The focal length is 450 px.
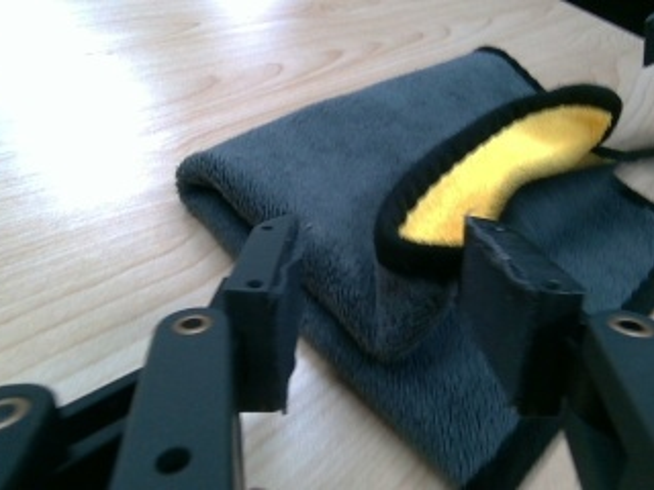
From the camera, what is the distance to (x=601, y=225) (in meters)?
0.202

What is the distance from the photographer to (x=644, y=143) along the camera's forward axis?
11.11 inches

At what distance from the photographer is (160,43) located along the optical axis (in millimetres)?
255

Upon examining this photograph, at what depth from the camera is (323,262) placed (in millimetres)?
142

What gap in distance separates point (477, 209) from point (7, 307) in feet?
0.485

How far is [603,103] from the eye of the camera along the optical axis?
19.5 centimetres

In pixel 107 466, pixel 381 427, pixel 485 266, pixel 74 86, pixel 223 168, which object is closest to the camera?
pixel 107 466

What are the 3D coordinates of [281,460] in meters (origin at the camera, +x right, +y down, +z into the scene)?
(-0.012, 0.058, 0.120)

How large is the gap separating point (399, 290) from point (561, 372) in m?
0.057

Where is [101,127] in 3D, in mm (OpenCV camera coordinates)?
(-100, -52, 198)

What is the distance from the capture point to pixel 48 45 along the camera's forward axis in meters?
0.233

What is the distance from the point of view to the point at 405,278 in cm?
11.9

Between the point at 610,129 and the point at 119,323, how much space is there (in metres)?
0.222

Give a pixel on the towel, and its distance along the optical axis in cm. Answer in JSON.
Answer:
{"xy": [332, 174], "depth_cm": 16.8}

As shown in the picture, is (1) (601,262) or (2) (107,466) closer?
(2) (107,466)

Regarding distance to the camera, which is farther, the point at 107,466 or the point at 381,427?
the point at 381,427

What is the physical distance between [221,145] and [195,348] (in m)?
0.113

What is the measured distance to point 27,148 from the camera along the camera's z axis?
182mm
